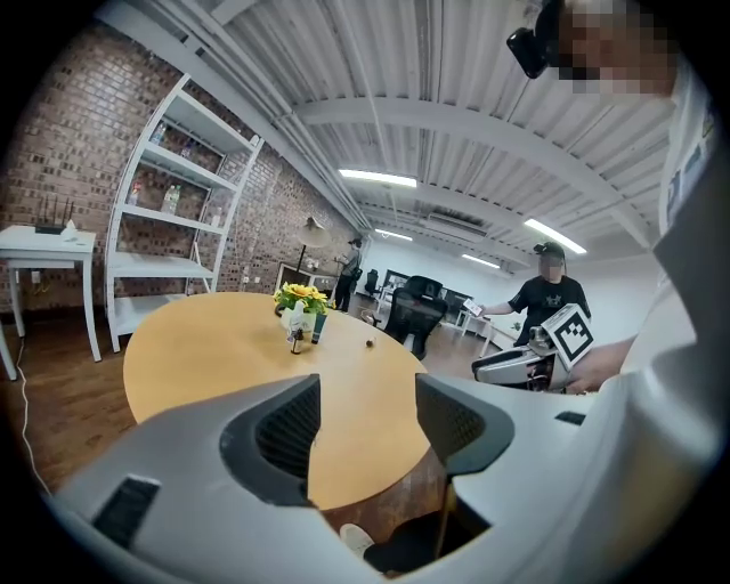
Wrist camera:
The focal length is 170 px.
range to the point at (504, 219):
8.6 ft
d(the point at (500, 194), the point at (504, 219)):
1.7 ft
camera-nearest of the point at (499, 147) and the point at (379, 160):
the point at (499, 147)
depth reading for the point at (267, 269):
9.1 ft
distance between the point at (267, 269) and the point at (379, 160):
9.1 ft
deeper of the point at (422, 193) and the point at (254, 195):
the point at (422, 193)
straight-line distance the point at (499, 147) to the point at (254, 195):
10.1 ft
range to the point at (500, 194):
7.6 ft
